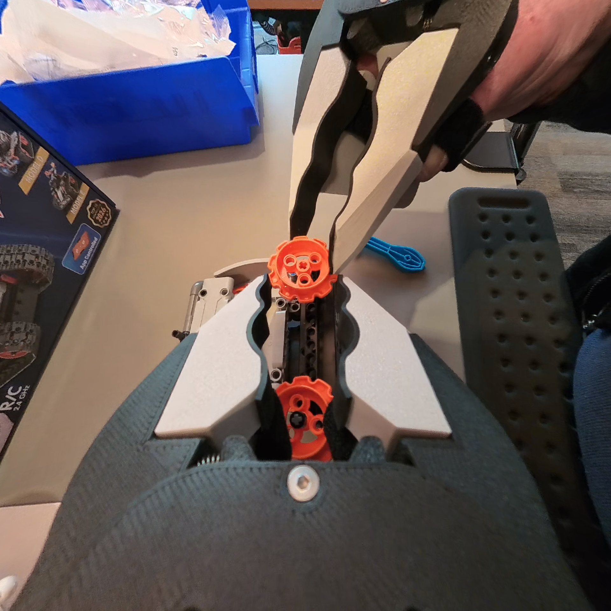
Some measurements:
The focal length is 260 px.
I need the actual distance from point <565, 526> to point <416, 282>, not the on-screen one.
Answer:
217 mm
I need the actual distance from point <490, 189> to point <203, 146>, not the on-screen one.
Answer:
363 mm
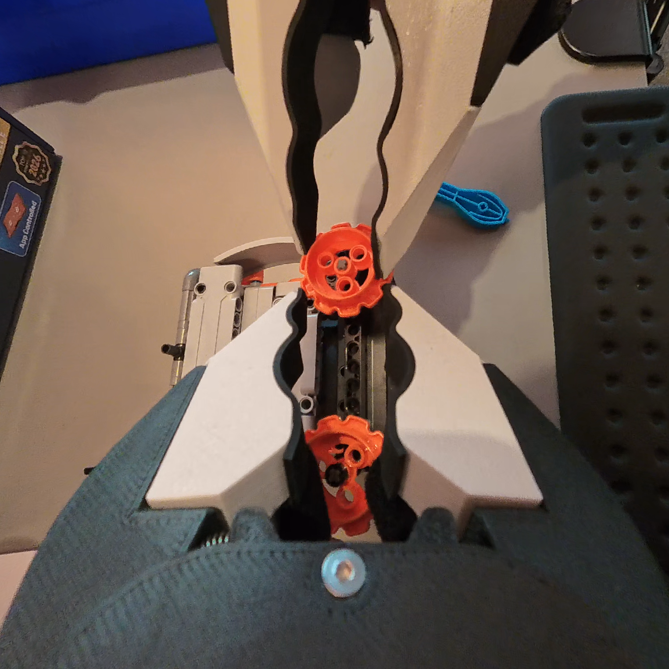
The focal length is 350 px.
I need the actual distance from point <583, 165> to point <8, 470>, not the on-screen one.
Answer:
479 mm
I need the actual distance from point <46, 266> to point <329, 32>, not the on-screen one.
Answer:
303 mm
